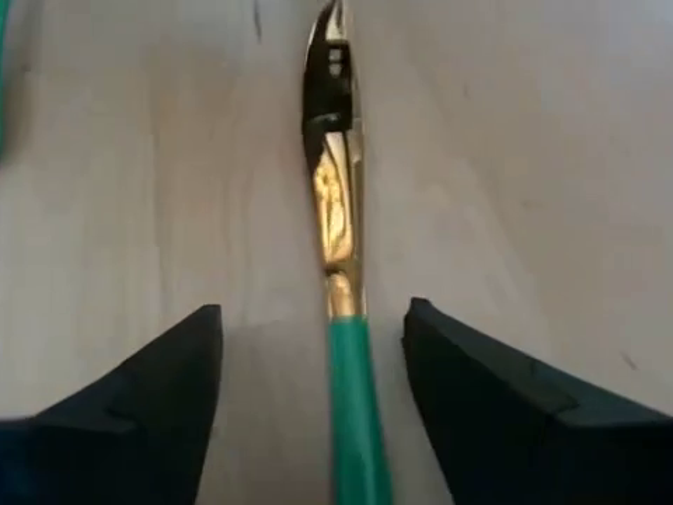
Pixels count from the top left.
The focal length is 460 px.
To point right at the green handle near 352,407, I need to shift 0.7 centimetres to the right and 0.8 centimetres down.
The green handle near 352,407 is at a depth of 9.6 centimetres.
